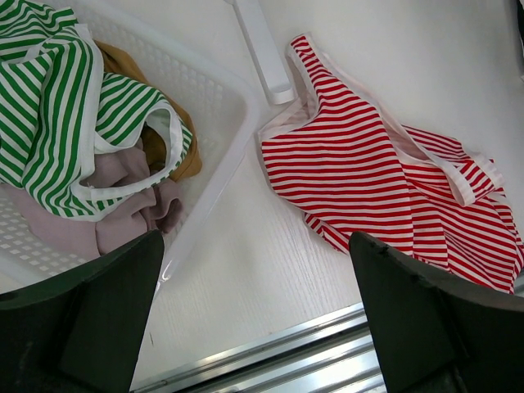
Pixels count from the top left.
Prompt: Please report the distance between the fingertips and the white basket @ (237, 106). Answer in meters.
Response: 0.212 metres.

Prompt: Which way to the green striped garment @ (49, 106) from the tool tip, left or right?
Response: Left.

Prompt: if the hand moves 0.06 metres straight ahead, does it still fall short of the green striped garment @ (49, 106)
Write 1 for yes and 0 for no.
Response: 1

